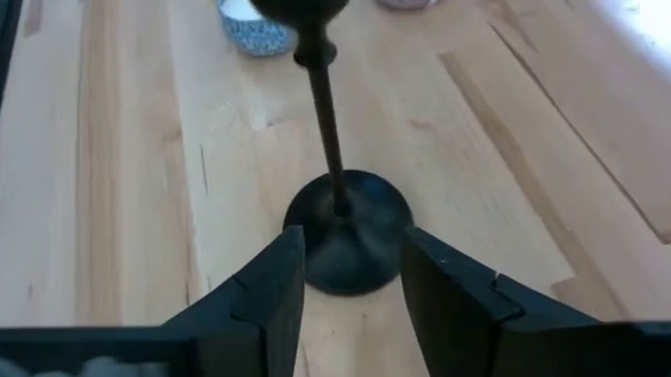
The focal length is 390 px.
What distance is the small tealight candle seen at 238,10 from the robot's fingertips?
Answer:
roughly 21.1 cm
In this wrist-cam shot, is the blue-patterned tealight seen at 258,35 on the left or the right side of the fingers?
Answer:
Pretty sure it's left.
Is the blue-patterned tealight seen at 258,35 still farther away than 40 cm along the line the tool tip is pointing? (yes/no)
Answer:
no
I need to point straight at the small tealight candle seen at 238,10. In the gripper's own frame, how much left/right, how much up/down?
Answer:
You'd move 6.7 cm left and 7.2 cm up.
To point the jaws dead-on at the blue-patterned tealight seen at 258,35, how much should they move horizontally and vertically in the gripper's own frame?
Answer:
It's 5.4 cm left and 5.6 cm up.
